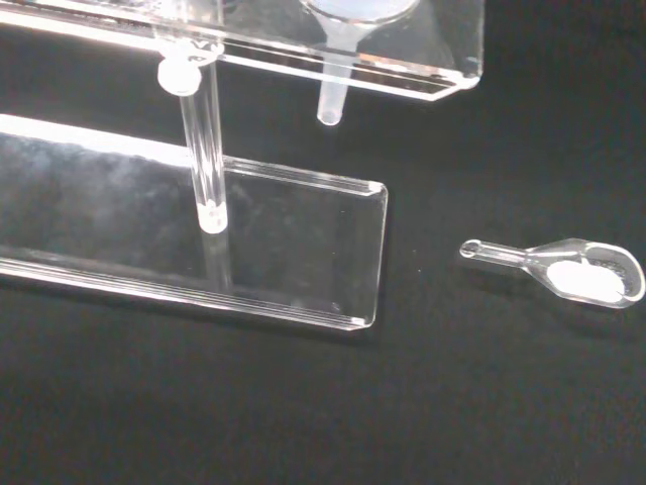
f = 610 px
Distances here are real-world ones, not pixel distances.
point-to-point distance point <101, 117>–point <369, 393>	9.2 inches
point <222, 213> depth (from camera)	13.6 inches
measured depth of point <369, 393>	12.7 inches
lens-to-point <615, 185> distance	16.0 inches
